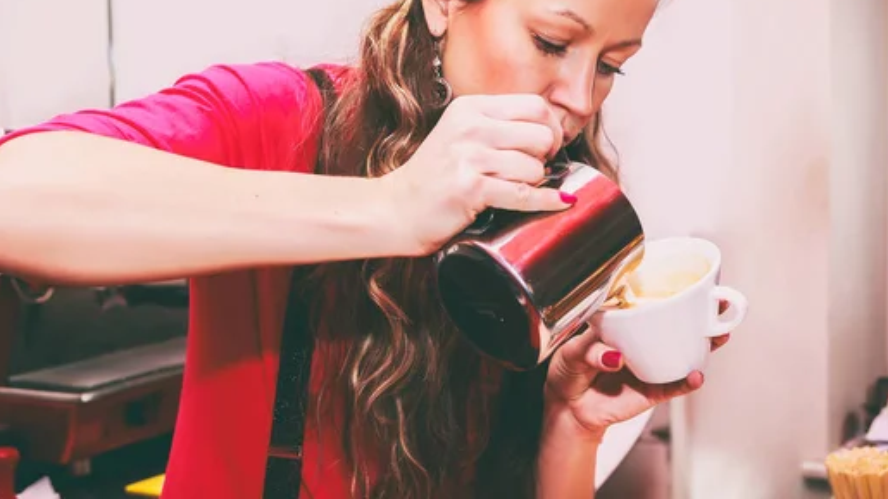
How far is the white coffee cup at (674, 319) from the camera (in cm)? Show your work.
Edges: (720, 251), (625, 365)
True size ≈ 12.5 cm
Size in pixels = √((720 - 625)² + (365 - 251)²) = 148 px
Focal length ≈ 1000 px
Distance = focal length × true size / size in pixels = 1000 × 12.5 / 148 = 84.5 cm
